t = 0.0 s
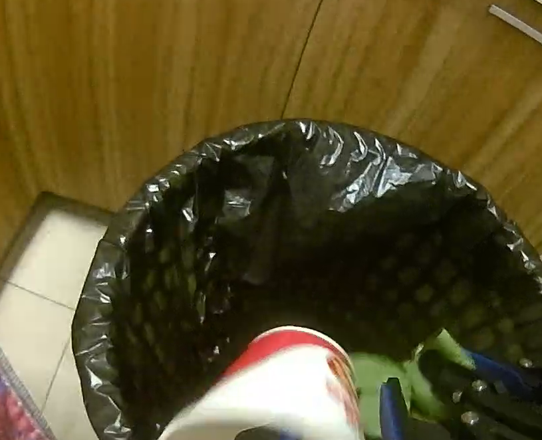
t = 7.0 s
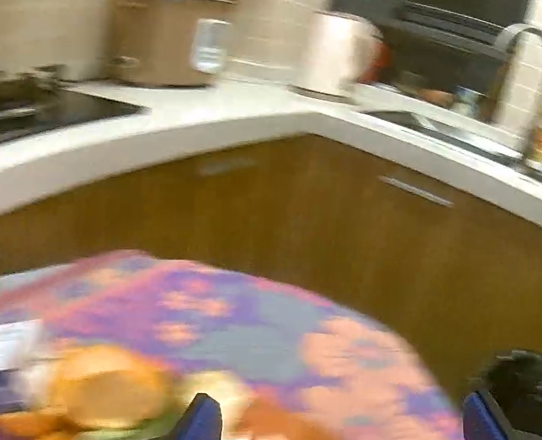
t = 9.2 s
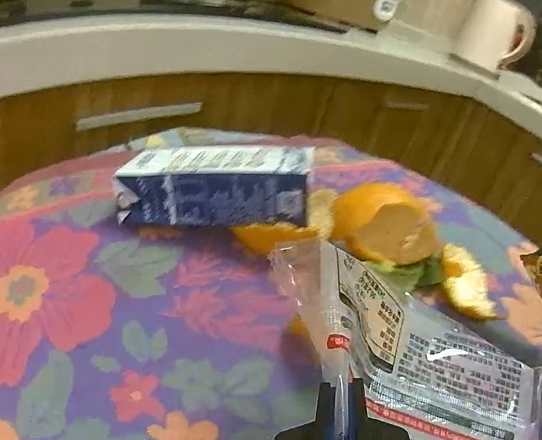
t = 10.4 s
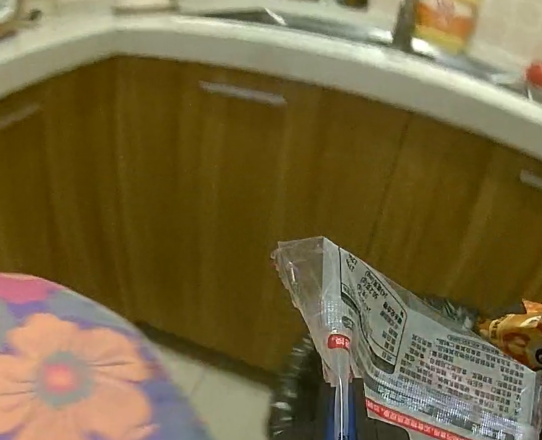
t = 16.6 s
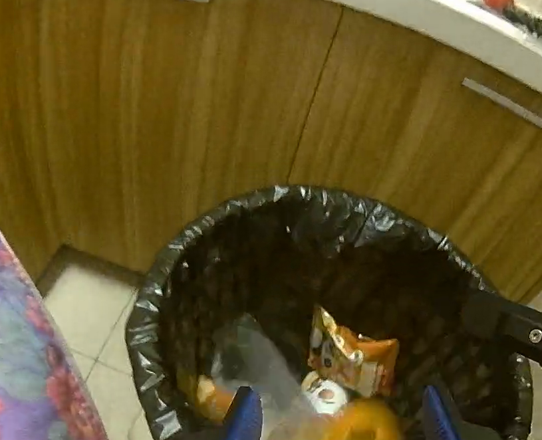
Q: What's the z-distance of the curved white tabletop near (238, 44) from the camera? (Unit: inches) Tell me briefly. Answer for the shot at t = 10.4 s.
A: 22.7 inches, roughly.
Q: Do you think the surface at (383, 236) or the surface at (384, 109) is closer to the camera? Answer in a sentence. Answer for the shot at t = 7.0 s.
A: That's the surface at (383, 236).
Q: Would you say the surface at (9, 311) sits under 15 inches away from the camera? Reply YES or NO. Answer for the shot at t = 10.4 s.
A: YES
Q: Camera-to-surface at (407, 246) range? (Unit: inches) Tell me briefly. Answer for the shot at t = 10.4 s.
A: About 25.3 inches.
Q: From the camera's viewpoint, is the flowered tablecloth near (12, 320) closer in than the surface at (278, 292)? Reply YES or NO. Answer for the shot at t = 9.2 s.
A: YES
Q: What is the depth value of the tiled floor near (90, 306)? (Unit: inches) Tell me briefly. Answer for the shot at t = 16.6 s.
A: Approximately 38.0 inches.
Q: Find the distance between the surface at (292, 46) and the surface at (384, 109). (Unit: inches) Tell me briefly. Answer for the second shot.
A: Around 16.5 inches.
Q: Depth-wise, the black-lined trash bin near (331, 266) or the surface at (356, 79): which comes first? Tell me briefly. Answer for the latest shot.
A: The black-lined trash bin near (331, 266).
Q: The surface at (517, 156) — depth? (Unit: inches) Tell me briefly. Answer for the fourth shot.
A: Depth: 19.7 inches.
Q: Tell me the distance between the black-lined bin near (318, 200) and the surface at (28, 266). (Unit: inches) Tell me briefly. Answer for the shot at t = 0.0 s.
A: Looks like 34.6 inches.
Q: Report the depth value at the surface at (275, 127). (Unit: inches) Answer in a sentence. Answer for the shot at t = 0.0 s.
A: I'd estimate 9.8 inches.
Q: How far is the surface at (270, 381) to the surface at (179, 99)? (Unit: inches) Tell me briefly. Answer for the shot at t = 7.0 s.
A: Roughly 24.2 inches in a straight line.
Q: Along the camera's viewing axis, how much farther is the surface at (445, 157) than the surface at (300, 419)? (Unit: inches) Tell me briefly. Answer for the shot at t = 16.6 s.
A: About 9.9 inches further away.
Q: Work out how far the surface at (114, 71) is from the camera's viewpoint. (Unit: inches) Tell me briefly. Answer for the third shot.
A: Estimated at 14.1 inches.
